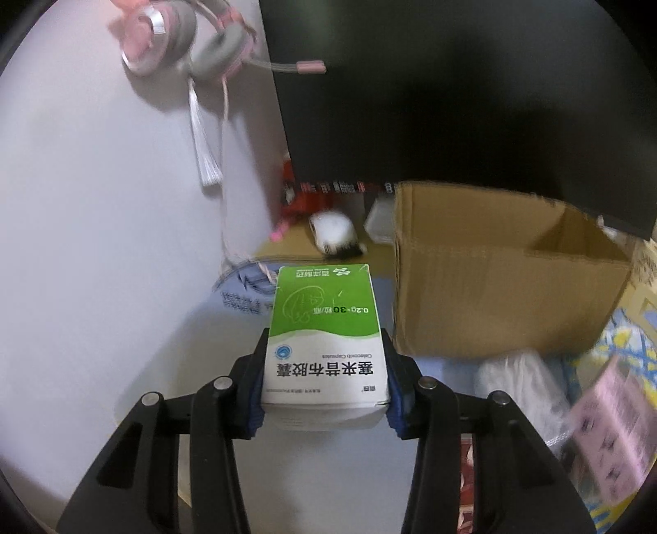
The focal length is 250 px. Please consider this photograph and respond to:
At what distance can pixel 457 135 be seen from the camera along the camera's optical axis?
0.705 feet

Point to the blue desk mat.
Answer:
(197, 341)

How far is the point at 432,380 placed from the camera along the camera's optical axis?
0.250 ft

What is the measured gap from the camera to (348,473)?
125 millimetres

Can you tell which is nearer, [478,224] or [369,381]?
[369,381]

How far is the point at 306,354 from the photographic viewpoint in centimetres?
9.1

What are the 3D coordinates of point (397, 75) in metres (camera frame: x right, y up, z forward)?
(0.074, 0.199, 0.196)

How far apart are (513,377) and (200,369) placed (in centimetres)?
26.5

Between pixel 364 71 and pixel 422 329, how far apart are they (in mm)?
253

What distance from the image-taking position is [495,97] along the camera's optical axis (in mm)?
169

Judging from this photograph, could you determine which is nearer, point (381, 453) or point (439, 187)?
point (381, 453)

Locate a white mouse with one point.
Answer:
(333, 228)

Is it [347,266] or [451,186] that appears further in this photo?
[451,186]

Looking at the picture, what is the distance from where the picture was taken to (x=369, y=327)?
9.9cm

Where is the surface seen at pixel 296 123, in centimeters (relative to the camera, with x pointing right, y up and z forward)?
(-3.4, 17.6, 26.8)

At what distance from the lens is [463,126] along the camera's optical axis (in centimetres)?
20.5

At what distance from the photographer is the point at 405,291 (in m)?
0.153

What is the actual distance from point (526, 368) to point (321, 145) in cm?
30.6

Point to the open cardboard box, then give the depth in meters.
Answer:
(505, 279), 0.121 meters

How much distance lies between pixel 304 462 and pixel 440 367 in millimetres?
129
